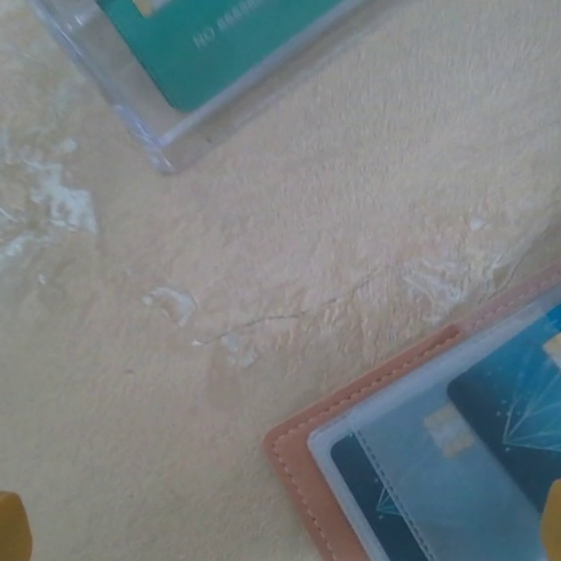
In the pointing direction, the distance still to close between the jaws and the teal card @ (195, 47) is 75 mm.
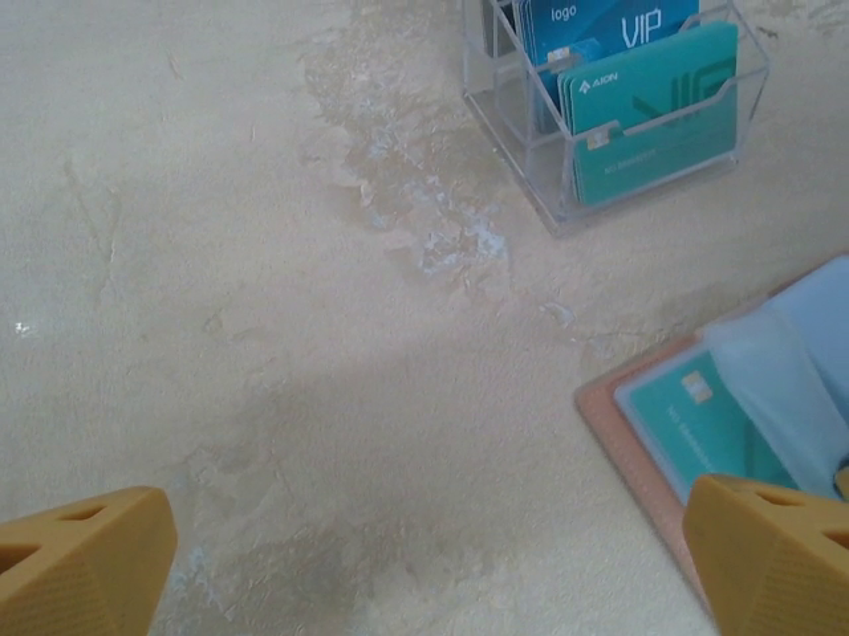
In the pointing direction, the distance still to close between the jaws and the card holder @ (506, 89) is 187 mm.
